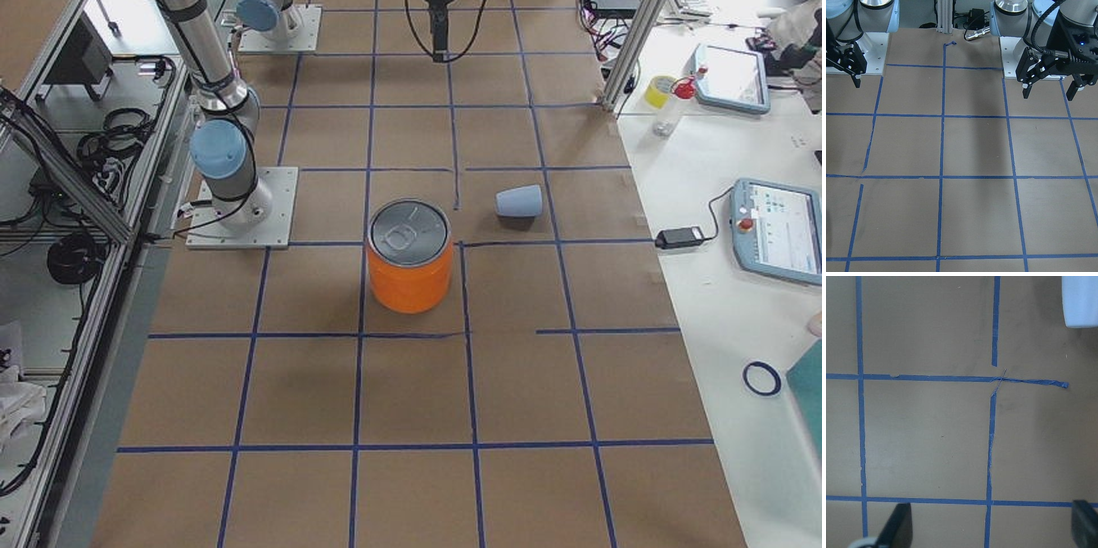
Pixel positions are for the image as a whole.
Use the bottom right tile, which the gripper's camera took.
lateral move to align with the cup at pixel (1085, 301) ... right 16.3 cm
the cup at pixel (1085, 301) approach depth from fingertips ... 26.6 cm
